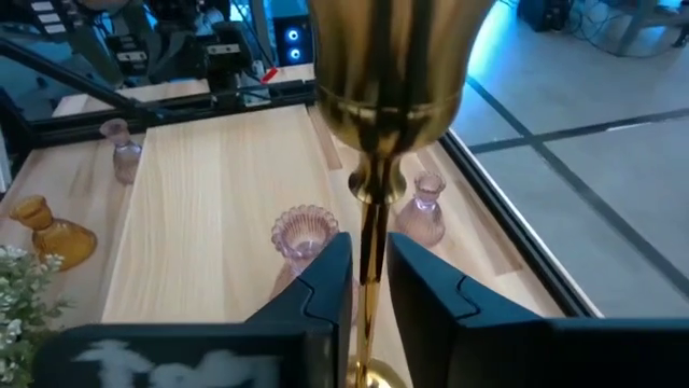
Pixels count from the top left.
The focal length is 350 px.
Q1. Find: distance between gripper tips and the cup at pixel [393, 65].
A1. Roughly 6.4 cm.

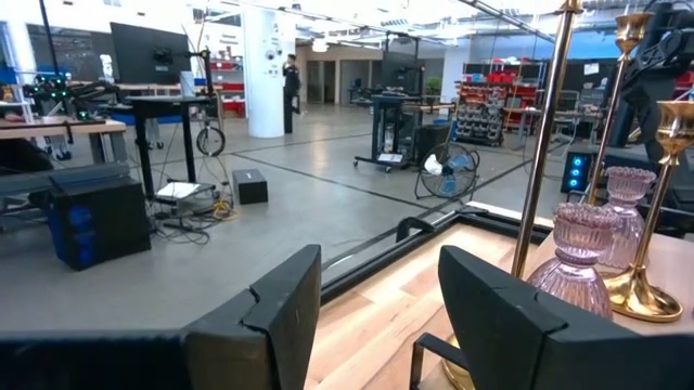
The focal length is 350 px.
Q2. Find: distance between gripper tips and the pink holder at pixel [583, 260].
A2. Roughly 17.6 cm.

